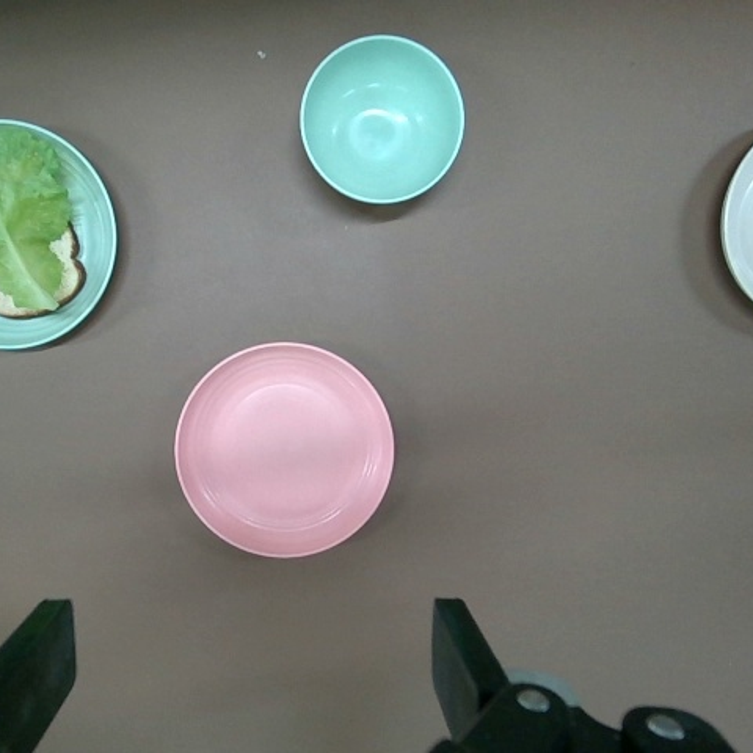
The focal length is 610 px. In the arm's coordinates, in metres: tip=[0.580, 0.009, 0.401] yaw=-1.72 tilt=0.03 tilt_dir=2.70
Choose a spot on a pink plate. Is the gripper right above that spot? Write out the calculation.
Pink plate: pixel (283, 447)
Where the gripper would land: (287, 398)
Error right in the image ≈ -0.005 m
Error up in the image ≈ -0.047 m
Image right, in the arm's axes = (cos(yaw), sin(yaw)) = (cos(-1.72), sin(-1.72)) = (-0.149, -0.989)
Image up, in the arm's axes = (-sin(yaw), cos(yaw)) = (0.989, -0.149)
Move = error right * image right + error up * image up = -0.005 * (-0.149, -0.989) + (-0.047) * (0.989, -0.149) = (-0.046, 0.012) m
New position = tip + move = (0.580, 0.009) + (-0.046, 0.012) = (0.534, 0.021) m
Distance to move = sqrt((-0.046)^2 + 0.012^2) = 0.048 m
Lined up (within 0.02 m)? 0.048 >= 0.02, so no
